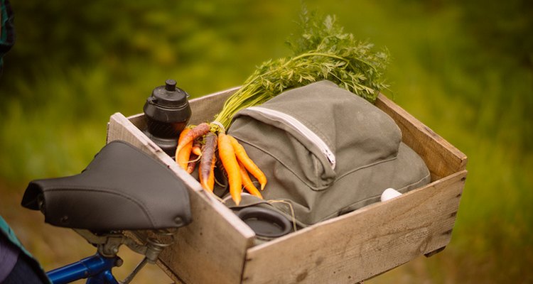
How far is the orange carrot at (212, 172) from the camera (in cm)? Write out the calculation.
Opposite edges: (213, 157), (211, 192)
Physical span ≈ 9.7 cm
Span in pixels = √((213 - 211)² + (192 - 157)²) = 35 px
Focal length ≈ 730 px
Depth = focal length × physical span / span in pixels = 730 × 9.7 / 35 = 202.3 cm
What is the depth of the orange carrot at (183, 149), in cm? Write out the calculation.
Opposite edges: (188, 127), (181, 168)
Physical span ≈ 11.7 cm
Span in pixels = √((188 - 181)² + (168 - 127)²) = 42 px
Depth = focal length × physical span / span in pixels = 730 × 11.7 / 42 = 203.4 cm
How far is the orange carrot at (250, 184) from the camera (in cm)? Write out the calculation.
Opposite edges: (238, 163), (260, 198)
Physical span ≈ 11.5 cm
Span in pixels = √((260 - 238)² + (198 - 163)²) = 41 px
Depth = focal length × physical span / span in pixels = 730 × 11.5 / 41 = 204.8 cm
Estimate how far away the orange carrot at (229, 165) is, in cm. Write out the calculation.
Opposite edges: (220, 133), (240, 201)
Physical span ≈ 19.6 cm
Span in pixels = √((240 - 220)² + (201 - 133)²) = 71 px
Depth = focal length × physical span / span in pixels = 730 × 19.6 / 71 = 201.5 cm
